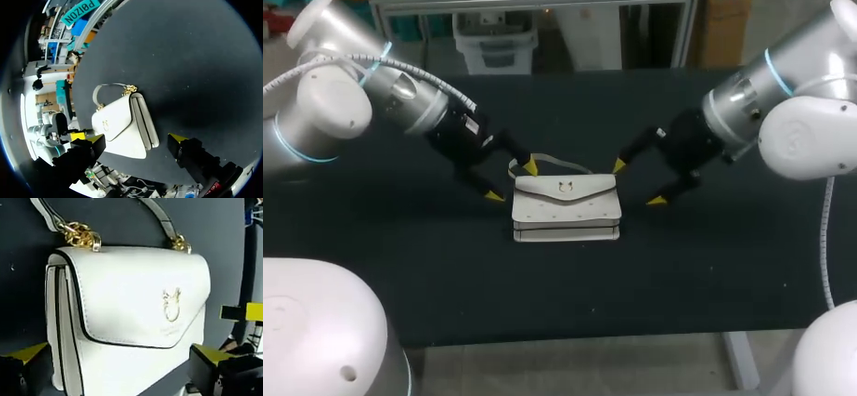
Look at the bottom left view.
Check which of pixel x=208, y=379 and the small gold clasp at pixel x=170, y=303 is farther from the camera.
The small gold clasp at pixel x=170, y=303
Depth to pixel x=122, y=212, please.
19.3 cm
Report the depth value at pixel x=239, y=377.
6.9 cm
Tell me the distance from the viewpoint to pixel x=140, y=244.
22.0 cm
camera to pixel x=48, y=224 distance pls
13.7 cm
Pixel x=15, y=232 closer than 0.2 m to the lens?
Yes
